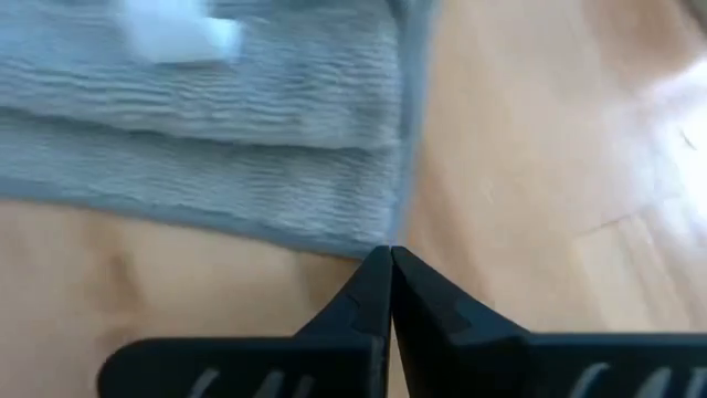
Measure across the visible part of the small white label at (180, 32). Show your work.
Physical span ≈ 3.5 cm
Opposite edges: (122, 32), (241, 32)
Span in the image = 241 - 122 = 119 px
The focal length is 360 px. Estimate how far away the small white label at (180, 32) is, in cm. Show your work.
Distance = focal length · physical span / span in the image = 360 · 3.5 / 119 = 10.6 cm
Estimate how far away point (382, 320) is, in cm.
6.3
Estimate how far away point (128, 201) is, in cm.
10.7
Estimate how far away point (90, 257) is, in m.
0.105
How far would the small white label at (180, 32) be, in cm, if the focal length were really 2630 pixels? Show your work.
Distance = focal length · physical span / span in the image = 2630 · 3.5 / 119 = 77.4 cm
